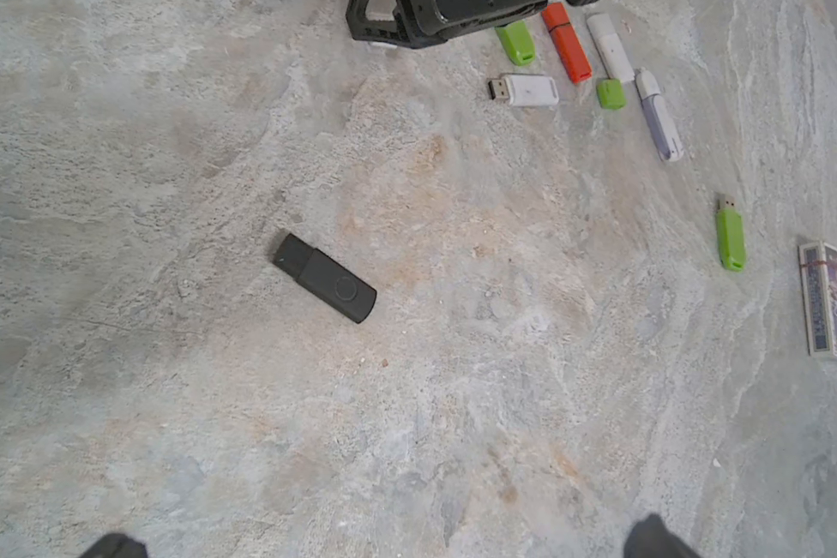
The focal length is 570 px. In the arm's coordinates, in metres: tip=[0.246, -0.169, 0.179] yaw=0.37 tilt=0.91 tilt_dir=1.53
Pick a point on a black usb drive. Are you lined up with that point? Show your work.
Black usb drive: at (334, 285)
Where the gripper would land, going straight down: (210, 489)
Offset right in the image ~ 0.048 m
Offset up in the image ~ 0.081 m
Image right, in the arm's axes = (cos(yaw), sin(yaw)) = (cos(0.37), sin(0.37)) = (0.932, 0.362)
Image up, in the arm's axes = (-sin(yaw), cos(yaw)) = (-0.362, 0.932)
Move = offset right * image right + offset up * image up = 0.048 * (0.932, 0.362) + 0.081 * (-0.362, 0.932) = (0.015, 0.093) m
Goal = tip + move = (0.246, -0.169) + (0.015, 0.093) = (0.261, -0.076) m
Distance to move = sqrt(0.015**2 + 0.093**2) = 0.094 m
Lined up (within 0.02 m)? 0.094 >= 0.02, so no
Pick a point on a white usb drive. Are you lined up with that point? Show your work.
White usb drive: at (528, 92)
Where the gripper would land, going straight down: (210, 489)
Offset right in the image ~ 0.174 m
Offset up in the image ~ 0.211 m
Image right, in the arm's axes = (cos(yaw), sin(yaw)) = (cos(0.37), sin(0.37)) = (0.932, 0.362)
Image up, in the arm's axes = (-sin(yaw), cos(yaw)) = (-0.362, 0.932)
Move = offset right * image right + offset up * image up = 0.174 * (0.932, 0.362) + 0.211 * (-0.362, 0.932) = (0.086, 0.260) m
Goal = tip + move = (0.246, -0.169) + (0.086, 0.260) = (0.332, 0.091) m
Distance to move = sqrt(0.086**2 + 0.260**2) = 0.274 m
Lined up (within 0.02 m)? 0.274 >= 0.02, so no
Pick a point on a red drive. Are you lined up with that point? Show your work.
Red drive: at (580, 63)
Where the gripper would land, going straight down: (210, 489)
Offset right in the image ~ 0.221 m
Offset up in the image ~ 0.244 m
Image right, in the arm's axes = (cos(yaw), sin(yaw)) = (cos(0.37), sin(0.37)) = (0.932, 0.362)
Image up, in the arm's axes = (-sin(yaw), cos(yaw)) = (-0.362, 0.932)
Move = offset right * image right + offset up * image up = 0.221 * (0.932, 0.362) + 0.244 * (-0.362, 0.932) = (0.118, 0.307) m
Goal = tip + move = (0.246, -0.169) + (0.118, 0.307) = (0.364, 0.138) m
Distance to move = sqrt(0.118**2 + 0.307**2) = 0.329 m
Lined up (within 0.02 m)? 0.329 >= 0.02, so no
